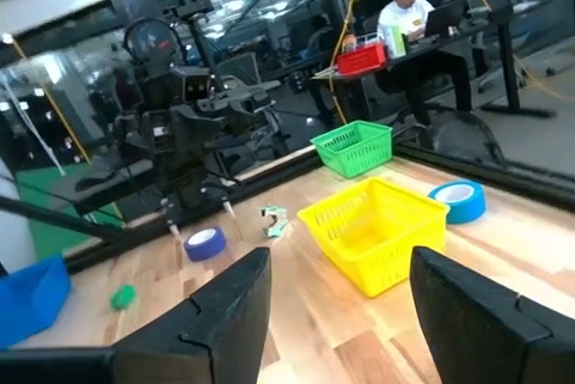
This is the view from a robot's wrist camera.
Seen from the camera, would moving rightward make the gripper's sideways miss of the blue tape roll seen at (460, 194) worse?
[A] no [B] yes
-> [A] no
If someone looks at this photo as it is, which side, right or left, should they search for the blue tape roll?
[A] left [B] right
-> [B] right
